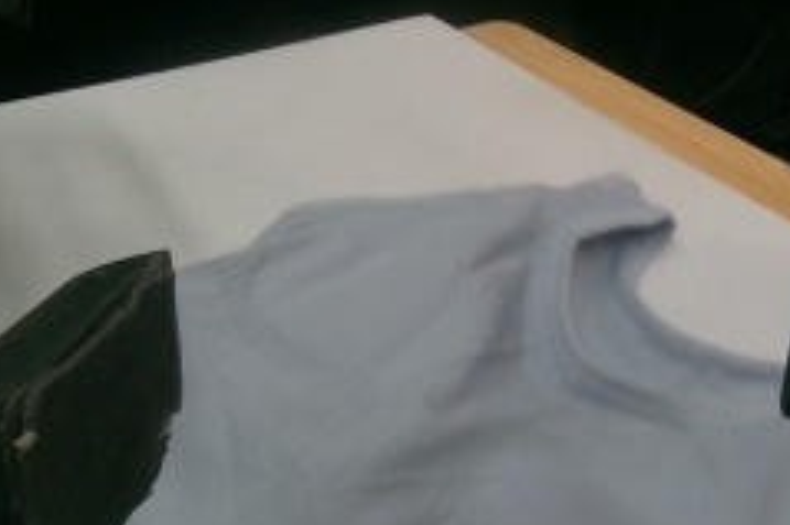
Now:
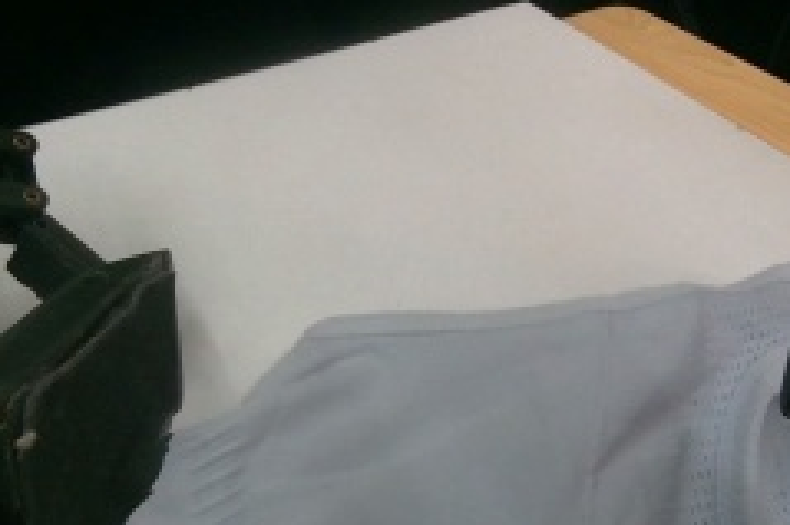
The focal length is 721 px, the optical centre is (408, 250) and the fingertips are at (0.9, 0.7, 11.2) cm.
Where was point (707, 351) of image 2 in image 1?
[541, 218]
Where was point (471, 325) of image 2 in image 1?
[394, 203]
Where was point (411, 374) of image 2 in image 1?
[357, 231]
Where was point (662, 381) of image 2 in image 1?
[511, 232]
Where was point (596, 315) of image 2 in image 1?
[473, 196]
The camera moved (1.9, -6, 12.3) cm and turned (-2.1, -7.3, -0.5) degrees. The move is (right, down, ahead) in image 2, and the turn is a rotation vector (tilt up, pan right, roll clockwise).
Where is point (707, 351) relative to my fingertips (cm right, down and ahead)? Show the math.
Same point in image 1: (541, 218)
Lens distortion: small
Corrected for the turn = (541, 218) rotated by (2.1, 7.3, 0.5) degrees = (640, 192)
Shift in y = 192 - 351 = -159 px
Pixels from centre = 192 - 250 = -58 px
Depth = (focal length * move down - pixels from centre * move ahead) / shift = (721 * (-6) - (-58) * 12.3) / (-159) = (-4326 - (-713.4)) / (-159) = -3612.6 / (-159) = 22.7 cm
Right of the camera = (x - centre x) * depth / focal length = (707 - 408) * 22.7 / 721 = 9.4 cm
Down from the camera = (y - centre y) * depth / focal length = (351 - 250) * 22.7 / 721 = 3.2 cm
Offset = (right, down, depth) - fingertips = (9.4, 3.2, 22.7) - (0.9, 0.7, 11.2) = (8.5, 2.5, 11.5) cm
Between the fingers? no
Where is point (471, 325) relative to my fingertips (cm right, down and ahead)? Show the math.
Same point in image 1: (394, 203)
Lens distortion: small
Corrected for the turn = (394, 203) rotated by (2.1, 7.3, 0.5) degrees = (487, 176)
Shift in y = 176 - 325 = -149 px
Pixels from centre = 176 - 250 = -74 px
Depth = (focal length * move down - pixels from centre * move ahead) / shift = (721 * (-6) - (-74) * 12.3) / (-149) = (-4326 - (-910.2)) / (-149) = -3415.8 / (-149) = 22.9 cm
Right of the camera = (x - centre x) * depth / focal length = (471 - 408) * 22.9 / 721 = 2.0 cm
Down from the camera = (y - centre y) * depth / focal length = (325 - 250) * 22.9 / 721 = 2.4 cm
Offset = (right, down, depth) - fingertips = (2.0, 2.4, 22.9) - (0.9, 0.7, 11.2) = (1.1, 1.7, 11.7) cm
Between the fingers? no
